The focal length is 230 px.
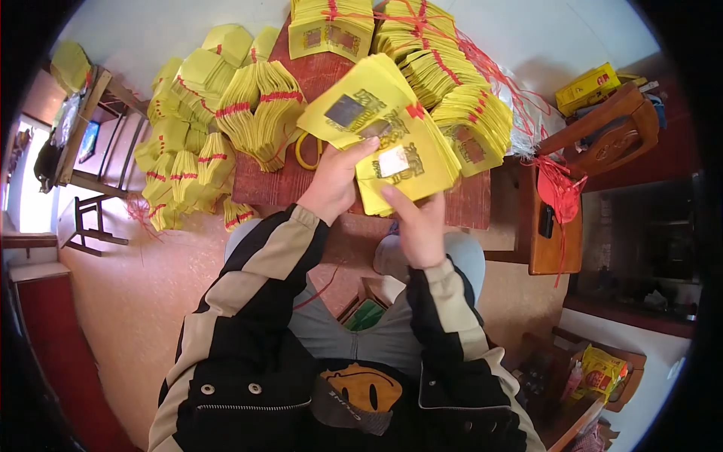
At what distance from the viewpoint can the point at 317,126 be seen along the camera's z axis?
0.923ft

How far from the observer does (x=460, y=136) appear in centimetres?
44.4

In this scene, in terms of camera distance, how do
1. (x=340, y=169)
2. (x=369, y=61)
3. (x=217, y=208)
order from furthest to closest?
1. (x=217, y=208)
2. (x=340, y=169)
3. (x=369, y=61)

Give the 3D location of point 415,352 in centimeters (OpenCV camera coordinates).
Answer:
(12.4, 25.8, 41.6)

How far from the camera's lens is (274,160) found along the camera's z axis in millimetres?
395

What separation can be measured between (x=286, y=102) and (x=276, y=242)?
0.23 m

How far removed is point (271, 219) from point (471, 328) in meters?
0.34

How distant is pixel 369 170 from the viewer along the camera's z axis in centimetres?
32.7

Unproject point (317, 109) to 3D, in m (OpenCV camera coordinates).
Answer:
(-0.047, -0.149, 0.259)

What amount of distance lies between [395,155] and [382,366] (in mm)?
373

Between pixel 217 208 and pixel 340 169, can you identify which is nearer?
pixel 340 169

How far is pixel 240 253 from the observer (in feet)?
0.99

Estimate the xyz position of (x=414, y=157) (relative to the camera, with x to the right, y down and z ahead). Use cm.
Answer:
(7.8, -9.3, 28.4)

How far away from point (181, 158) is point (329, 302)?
80.5cm

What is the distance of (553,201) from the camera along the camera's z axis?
0.57 metres

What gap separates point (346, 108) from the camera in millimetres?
259

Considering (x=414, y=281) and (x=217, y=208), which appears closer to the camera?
(x=414, y=281)

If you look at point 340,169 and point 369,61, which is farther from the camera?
point 340,169

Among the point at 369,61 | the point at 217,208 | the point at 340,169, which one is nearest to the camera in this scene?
the point at 369,61

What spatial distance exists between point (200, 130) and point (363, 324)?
39.61 inches

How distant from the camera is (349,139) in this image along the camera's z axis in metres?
0.32

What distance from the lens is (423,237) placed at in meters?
0.30

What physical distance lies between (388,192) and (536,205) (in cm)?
64.0
